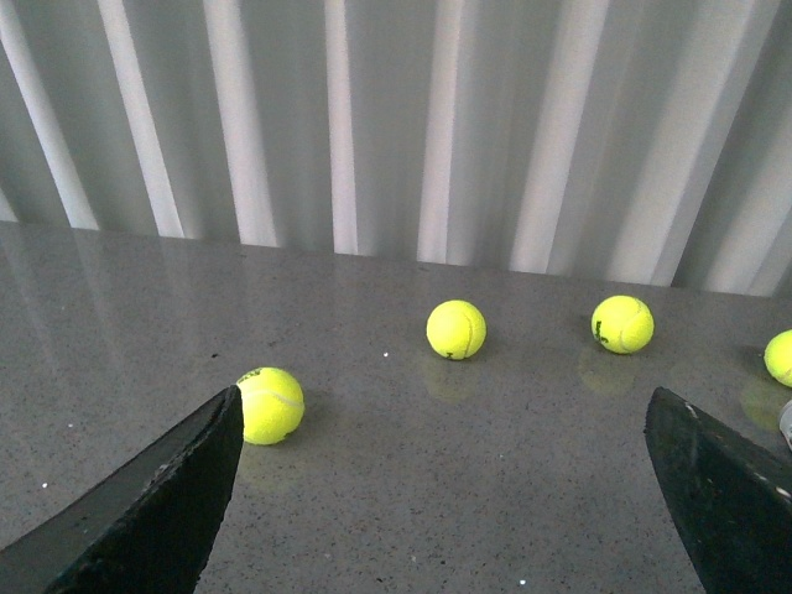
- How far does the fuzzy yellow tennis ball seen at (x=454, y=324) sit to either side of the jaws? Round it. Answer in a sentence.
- To be in line with the fuzzy yellow tennis ball seen at (x=454, y=324), the fingertips should slide 6 centimetres right.
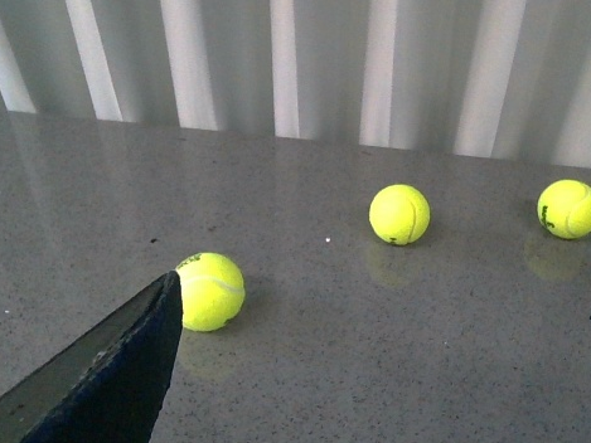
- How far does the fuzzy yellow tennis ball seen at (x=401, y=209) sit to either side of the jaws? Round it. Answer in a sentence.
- To be in line with the fuzzy yellow tennis ball seen at (x=401, y=209), the fingertips should slide 6 centimetres right.
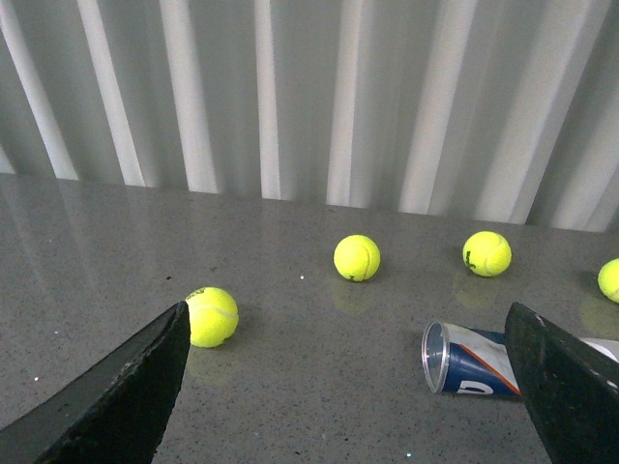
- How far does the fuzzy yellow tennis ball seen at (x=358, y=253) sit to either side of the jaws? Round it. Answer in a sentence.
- To be in line with the fuzzy yellow tennis ball seen at (x=358, y=253), the fingertips should slide 6 centimetres right.
